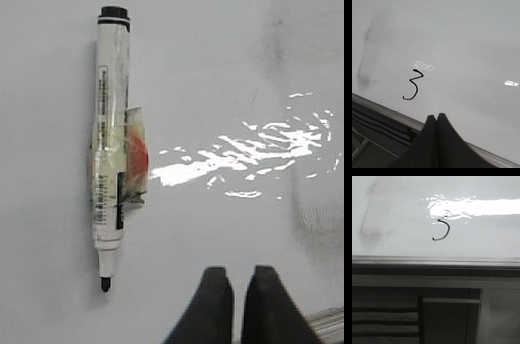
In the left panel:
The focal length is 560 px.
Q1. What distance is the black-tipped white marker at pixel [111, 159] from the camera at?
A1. The camera is 269 mm from the black-tipped white marker at pixel [111, 159].

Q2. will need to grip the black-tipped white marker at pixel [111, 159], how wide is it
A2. 16 mm

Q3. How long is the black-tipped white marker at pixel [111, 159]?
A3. Maybe 136 mm.

